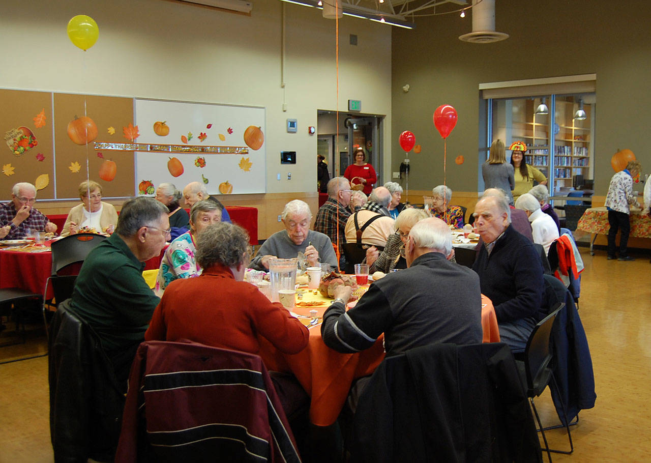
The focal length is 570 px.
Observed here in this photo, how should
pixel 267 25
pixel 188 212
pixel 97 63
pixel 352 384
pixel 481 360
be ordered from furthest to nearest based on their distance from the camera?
1. pixel 267 25
2. pixel 97 63
3. pixel 188 212
4. pixel 352 384
5. pixel 481 360

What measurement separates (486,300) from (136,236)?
5.83 feet

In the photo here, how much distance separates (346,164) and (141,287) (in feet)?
35.7

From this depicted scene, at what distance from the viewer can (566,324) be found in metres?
3.04

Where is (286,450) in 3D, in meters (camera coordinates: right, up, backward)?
(-0.14, -0.76, -2.00)

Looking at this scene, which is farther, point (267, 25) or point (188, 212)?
point (267, 25)

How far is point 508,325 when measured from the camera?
3.13 meters

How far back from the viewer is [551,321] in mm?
2658

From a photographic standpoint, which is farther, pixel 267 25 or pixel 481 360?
pixel 267 25

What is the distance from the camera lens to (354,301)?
2871 mm

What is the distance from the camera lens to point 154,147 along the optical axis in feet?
30.1

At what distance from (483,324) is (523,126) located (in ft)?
33.3

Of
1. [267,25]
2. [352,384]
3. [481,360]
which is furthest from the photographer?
[267,25]

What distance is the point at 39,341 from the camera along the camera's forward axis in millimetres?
4930

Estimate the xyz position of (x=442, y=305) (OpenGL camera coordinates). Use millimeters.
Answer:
(433, -275, -2131)

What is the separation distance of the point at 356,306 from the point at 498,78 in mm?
9899

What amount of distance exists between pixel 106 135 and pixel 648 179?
8.34 meters

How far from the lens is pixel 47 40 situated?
809 cm

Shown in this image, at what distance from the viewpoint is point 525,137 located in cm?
1200

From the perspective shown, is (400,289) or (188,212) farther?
(188,212)

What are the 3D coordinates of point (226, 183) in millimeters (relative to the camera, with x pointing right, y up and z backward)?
(-1741, 833, -10047)

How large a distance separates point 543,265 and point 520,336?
1033 mm

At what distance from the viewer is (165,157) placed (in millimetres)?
9336
